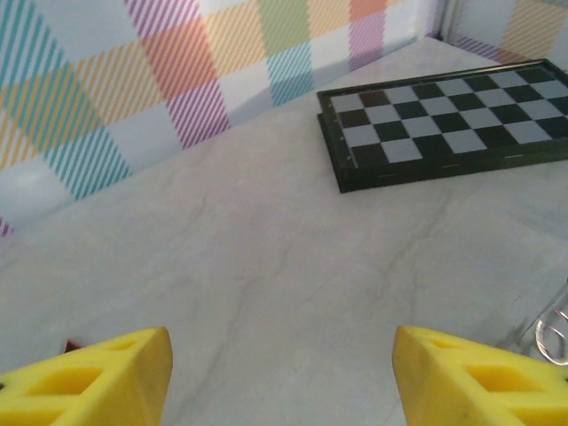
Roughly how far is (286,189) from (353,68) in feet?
1.139

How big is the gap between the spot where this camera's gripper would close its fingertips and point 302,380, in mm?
245

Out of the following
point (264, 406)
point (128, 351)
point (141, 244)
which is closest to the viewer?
point (128, 351)

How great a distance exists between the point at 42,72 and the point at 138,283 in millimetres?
267

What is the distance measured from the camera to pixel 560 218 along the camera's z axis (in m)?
0.389

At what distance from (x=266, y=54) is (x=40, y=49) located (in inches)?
11.96

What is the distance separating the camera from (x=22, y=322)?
0.377m

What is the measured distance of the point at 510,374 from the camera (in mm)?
69

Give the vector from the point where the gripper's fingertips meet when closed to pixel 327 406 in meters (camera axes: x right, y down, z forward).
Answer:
(0.040, 0.128, 0.201)

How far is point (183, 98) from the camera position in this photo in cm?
51.2

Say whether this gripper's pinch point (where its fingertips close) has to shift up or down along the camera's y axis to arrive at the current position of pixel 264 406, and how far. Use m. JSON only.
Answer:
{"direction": "down", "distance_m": 0.130}

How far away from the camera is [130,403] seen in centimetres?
7.0

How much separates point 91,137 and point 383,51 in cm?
55.9

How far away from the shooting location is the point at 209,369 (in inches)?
12.76

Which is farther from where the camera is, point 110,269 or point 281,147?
point 281,147

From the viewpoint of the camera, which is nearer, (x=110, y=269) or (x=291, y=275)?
(x=291, y=275)

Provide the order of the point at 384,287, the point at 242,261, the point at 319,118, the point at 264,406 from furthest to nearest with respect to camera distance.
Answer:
1. the point at 319,118
2. the point at 242,261
3. the point at 384,287
4. the point at 264,406

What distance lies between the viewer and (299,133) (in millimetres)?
542

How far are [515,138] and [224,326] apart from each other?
0.407 m

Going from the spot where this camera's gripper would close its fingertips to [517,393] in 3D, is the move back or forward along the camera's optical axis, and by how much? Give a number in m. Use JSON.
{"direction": "back", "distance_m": 0.033}

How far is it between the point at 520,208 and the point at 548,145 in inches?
3.54

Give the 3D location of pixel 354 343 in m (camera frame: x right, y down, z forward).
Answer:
(0.071, 0.121, 0.325)

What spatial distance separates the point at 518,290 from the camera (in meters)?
0.340

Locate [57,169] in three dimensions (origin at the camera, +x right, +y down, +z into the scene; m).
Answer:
(-0.300, -0.061, 0.468)

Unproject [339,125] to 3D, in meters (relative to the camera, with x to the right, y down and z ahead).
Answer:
(0.083, -0.122, 0.479)

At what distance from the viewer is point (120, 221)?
0.461 meters
